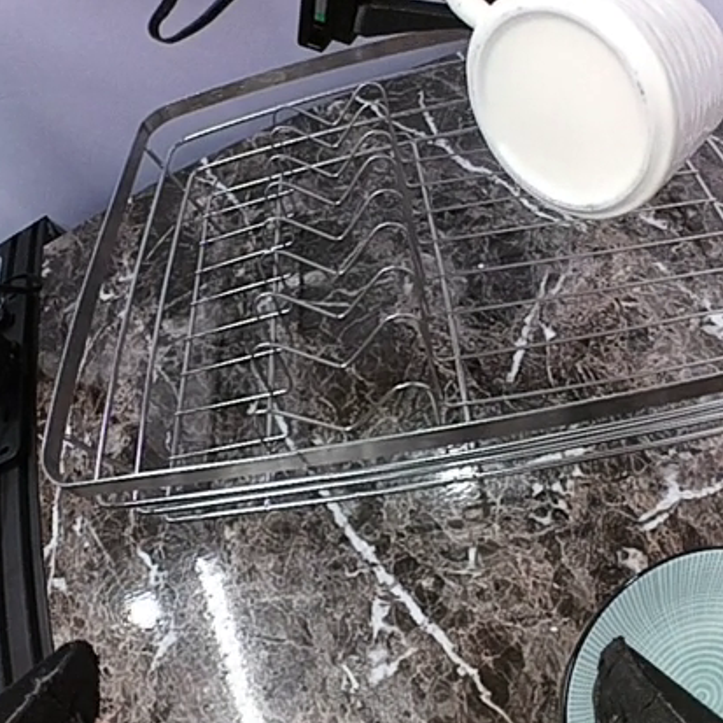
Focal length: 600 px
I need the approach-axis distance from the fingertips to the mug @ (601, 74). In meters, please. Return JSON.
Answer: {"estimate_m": 0.156}
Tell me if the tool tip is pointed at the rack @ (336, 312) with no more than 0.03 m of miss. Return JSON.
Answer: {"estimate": false}
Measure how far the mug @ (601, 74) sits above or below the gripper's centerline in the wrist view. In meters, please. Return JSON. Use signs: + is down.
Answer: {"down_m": -0.109}
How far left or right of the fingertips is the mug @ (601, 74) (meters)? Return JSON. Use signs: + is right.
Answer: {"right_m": 0.093}
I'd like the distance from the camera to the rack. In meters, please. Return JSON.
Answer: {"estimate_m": 0.398}
